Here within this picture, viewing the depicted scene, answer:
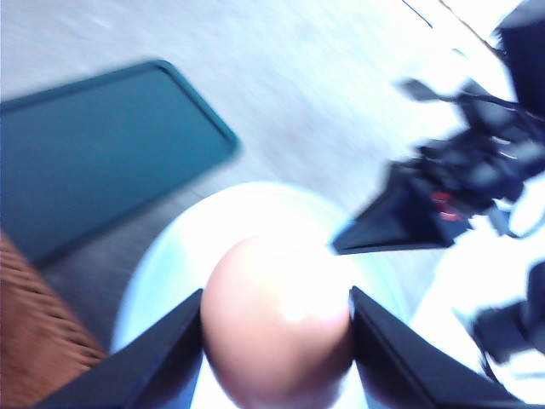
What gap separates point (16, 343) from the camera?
0.264 meters

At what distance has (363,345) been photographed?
4.20 inches

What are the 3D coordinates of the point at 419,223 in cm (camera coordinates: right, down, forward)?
(9.7, 1.4, 27.6)

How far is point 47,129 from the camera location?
0.368 meters

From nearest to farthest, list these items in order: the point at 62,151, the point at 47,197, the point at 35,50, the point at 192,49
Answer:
the point at 47,197, the point at 62,151, the point at 35,50, the point at 192,49

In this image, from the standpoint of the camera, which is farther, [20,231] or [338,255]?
[20,231]

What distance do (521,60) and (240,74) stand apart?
36.7cm

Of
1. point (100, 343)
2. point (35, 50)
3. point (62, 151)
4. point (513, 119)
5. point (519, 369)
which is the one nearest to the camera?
point (513, 119)

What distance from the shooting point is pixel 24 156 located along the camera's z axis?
13.62 inches

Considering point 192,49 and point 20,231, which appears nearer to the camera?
point 20,231

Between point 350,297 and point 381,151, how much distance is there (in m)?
0.474

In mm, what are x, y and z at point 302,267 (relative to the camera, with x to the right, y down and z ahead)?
(5, 17, 104)

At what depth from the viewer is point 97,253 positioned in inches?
13.08

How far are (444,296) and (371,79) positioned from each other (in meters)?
0.372

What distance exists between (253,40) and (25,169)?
366mm

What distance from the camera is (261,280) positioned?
10.0 cm

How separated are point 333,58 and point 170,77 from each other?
29.3cm

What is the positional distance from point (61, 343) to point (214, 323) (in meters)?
0.192

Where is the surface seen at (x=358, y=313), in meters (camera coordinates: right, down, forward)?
(0.021, 0.031, 0.109)

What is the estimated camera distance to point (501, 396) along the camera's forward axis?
69mm

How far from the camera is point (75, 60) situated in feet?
1.405

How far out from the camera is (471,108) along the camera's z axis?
0.881 feet
